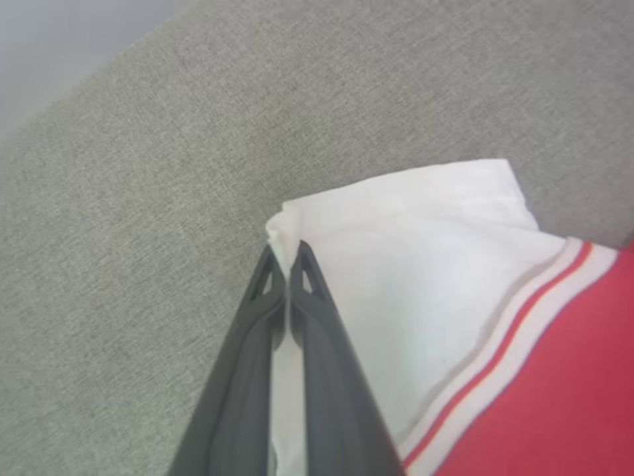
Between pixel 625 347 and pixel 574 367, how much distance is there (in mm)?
22

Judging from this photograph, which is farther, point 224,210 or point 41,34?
point 41,34

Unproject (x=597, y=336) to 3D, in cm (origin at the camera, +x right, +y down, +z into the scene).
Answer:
(11.8, 4.2, 13.8)

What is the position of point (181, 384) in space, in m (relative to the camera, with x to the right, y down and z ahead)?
(-0.061, 0.066, 0.142)

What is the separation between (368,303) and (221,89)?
5.01 inches

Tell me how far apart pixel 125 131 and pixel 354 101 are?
119 millimetres

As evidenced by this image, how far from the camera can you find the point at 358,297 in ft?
0.471

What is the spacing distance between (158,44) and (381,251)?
0.161 m

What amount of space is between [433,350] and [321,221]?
0.242 feet

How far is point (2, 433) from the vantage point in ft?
0.469

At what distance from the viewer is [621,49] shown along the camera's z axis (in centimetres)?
15.3

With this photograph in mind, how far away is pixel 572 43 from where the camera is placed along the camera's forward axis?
154mm

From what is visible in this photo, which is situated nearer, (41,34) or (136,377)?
(136,377)

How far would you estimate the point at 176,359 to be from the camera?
0.143 metres

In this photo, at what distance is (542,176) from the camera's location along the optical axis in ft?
0.480

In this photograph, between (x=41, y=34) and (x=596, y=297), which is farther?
(x=41, y=34)

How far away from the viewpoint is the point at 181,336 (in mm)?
144

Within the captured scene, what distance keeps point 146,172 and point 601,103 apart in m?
0.221

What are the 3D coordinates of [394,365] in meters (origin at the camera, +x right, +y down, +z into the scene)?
(0.033, 0.054, 0.140)

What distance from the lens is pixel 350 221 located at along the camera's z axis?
0.483 feet

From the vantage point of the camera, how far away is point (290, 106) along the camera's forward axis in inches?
6.11
